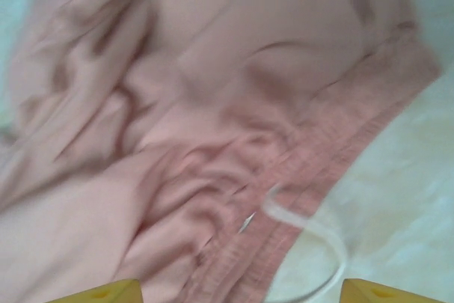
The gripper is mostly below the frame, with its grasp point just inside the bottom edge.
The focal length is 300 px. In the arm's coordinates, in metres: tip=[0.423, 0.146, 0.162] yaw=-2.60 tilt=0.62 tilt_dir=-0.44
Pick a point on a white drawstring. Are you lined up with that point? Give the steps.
White drawstring: at (342, 259)
Going straight down, the gripper lands at: (309, 235)
Offset right in the picture ~ 0.026 m
Offset up in the picture ~ -0.018 m
Picture right, in the arm's axes = (cos(yaw), sin(yaw)) = (cos(-2.60), sin(-2.60)) = (-0.857, -0.516)
Picture up, in the arm's axes = (-sin(yaw), cos(yaw)) = (0.516, -0.857)
Move = offset right * picture right + offset up * picture up = 0.026 * (-0.857, -0.516) + (-0.018) * (0.516, -0.857) = (-0.032, 0.002) m
New position = tip + move = (0.423, 0.146) + (-0.032, 0.002) = (0.391, 0.148) m
Distance to move = sqrt((-0.032)**2 + 0.002**2) = 0.032 m
Lined up (within 0.02 m)? 0.032 >= 0.02, so no
